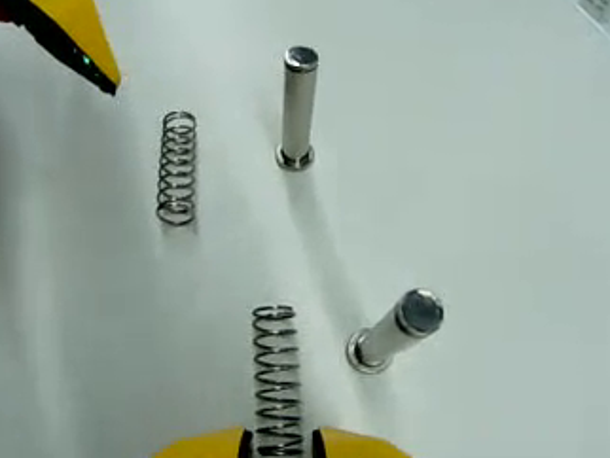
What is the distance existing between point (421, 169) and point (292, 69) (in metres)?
0.083

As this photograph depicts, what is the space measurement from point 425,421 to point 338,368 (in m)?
0.039

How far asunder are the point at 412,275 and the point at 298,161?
0.220 ft

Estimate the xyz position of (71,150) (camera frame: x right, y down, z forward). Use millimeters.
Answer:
(-116, -40, 172)

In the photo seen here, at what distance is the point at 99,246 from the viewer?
0.150 m

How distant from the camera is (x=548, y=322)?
14.8cm

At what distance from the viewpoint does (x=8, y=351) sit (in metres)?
0.126

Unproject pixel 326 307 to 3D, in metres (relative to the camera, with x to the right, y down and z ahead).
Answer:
(0.008, 0.029, 0.146)

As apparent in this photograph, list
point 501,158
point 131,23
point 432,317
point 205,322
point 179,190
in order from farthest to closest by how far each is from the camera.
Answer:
1. point 131,23
2. point 501,158
3. point 179,190
4. point 205,322
5. point 432,317

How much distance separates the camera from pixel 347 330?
0.142m

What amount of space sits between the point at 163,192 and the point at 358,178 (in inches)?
3.31

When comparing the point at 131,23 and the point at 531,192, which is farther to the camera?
the point at 131,23

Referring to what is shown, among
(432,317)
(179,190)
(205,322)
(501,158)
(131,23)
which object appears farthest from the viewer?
(131,23)

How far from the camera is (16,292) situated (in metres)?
0.137

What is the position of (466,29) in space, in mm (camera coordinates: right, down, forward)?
(114, -140, 238)

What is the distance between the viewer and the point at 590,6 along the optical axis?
0.928ft

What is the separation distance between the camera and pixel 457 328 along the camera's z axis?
14.5cm

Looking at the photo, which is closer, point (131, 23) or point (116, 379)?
point (116, 379)

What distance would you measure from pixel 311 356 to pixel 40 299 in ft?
0.371

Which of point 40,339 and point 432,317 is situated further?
point 40,339

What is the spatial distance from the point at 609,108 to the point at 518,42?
0.084 metres

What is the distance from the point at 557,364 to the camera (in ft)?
0.458

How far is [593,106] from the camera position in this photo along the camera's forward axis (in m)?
0.219
